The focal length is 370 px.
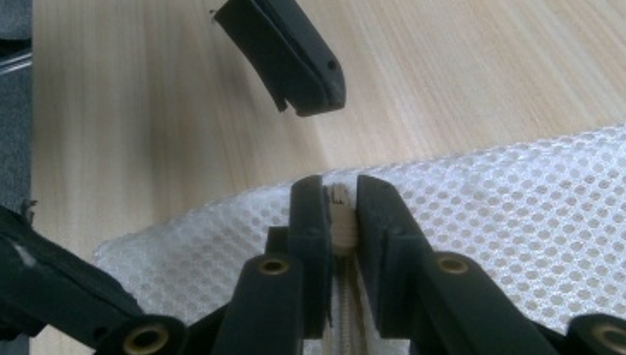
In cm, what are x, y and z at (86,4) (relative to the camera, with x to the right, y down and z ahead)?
(-10.4, -8.0, 16.9)

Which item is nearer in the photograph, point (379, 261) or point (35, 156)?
point (379, 261)

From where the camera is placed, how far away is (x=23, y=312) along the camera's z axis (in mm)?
71

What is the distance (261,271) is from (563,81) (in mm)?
123

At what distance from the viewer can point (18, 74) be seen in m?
1.011

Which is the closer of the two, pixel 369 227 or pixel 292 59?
pixel 369 227

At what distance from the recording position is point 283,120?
135 millimetres

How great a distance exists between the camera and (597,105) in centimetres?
12.3

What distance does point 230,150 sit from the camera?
134mm

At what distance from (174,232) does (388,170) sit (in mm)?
74

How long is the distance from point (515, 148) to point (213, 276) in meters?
0.105

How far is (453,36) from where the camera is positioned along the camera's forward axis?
13.8 centimetres

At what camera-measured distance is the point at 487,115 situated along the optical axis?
12.6 centimetres

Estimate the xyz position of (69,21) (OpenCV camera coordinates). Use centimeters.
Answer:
(-11.1, -7.1, 16.6)

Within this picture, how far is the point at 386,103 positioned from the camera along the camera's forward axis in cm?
13.2

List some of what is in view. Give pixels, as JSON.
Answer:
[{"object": "mesh bag", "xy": [542, 223]}]

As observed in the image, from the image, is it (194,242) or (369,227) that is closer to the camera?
(369,227)

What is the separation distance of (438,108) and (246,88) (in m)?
0.070
